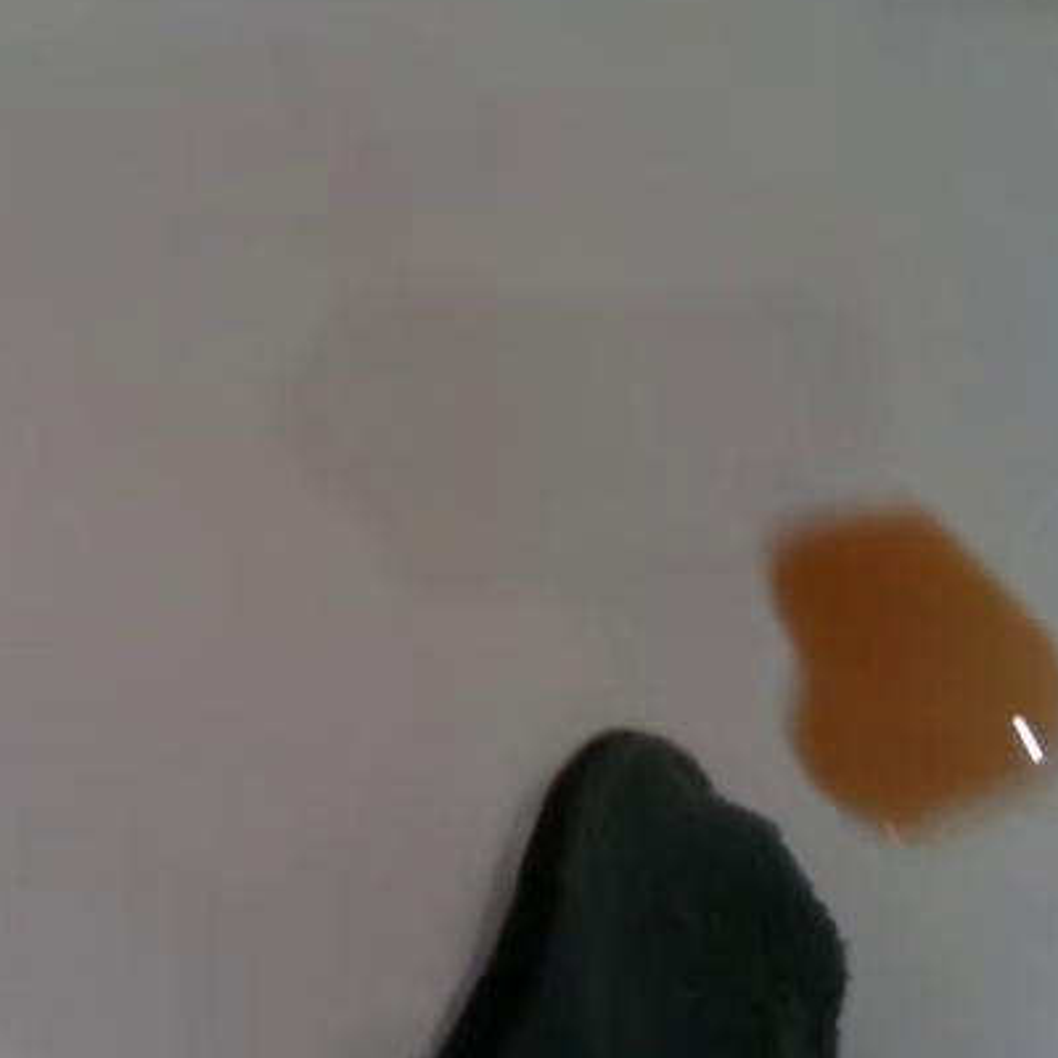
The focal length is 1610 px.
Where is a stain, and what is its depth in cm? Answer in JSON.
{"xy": [911, 654], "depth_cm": 26.5}
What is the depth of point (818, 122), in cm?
33.3
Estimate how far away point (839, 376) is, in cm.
29.7
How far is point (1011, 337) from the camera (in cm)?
30.2
